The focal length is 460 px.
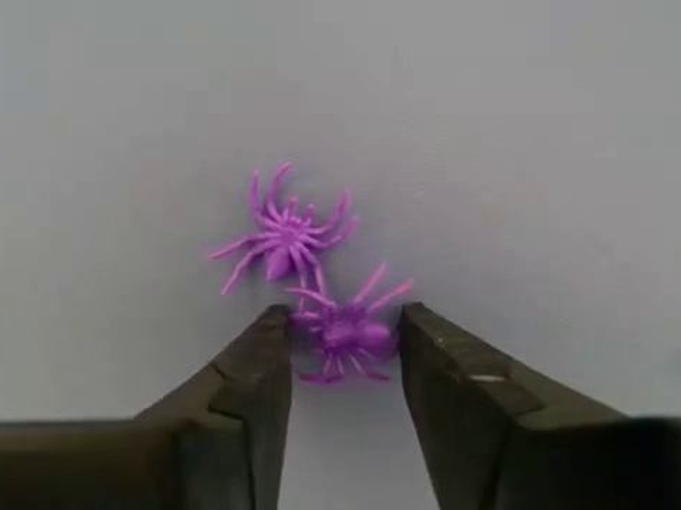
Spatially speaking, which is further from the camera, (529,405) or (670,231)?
(670,231)

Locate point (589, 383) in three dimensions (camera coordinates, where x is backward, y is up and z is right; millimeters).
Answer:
(-107, -28, 55)

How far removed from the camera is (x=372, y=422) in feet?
0.342

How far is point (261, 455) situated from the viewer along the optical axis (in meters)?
0.069

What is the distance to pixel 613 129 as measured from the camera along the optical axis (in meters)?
0.101

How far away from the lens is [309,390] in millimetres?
103

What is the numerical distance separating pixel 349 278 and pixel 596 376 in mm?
59

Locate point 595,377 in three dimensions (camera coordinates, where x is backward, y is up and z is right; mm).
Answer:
(-107, -27, 56)

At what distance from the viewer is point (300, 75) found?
95mm

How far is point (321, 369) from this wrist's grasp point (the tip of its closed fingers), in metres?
0.011

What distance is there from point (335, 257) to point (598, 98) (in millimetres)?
63

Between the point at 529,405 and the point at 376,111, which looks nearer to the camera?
the point at 529,405

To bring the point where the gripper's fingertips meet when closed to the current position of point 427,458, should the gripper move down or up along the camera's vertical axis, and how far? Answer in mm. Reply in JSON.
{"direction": "down", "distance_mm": 20}

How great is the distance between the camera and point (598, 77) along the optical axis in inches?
3.91

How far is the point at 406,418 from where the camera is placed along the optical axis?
0.344ft

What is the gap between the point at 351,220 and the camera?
0.325 feet

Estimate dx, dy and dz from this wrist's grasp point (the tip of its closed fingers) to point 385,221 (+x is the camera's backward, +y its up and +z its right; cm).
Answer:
(1.0, 2.6, 0.9)

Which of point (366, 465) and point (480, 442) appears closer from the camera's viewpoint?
point (480, 442)

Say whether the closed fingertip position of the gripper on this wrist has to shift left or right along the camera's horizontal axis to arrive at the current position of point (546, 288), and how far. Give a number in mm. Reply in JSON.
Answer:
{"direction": "right", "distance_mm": 44}

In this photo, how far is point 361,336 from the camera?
101 millimetres

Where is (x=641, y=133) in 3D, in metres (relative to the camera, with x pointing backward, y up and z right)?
(-0.101, 0.025, 0.062)

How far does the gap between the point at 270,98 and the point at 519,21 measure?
2.09 inches

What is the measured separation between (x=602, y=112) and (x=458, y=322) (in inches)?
2.07

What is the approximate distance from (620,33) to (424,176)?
0.048m

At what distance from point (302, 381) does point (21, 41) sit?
9.4cm
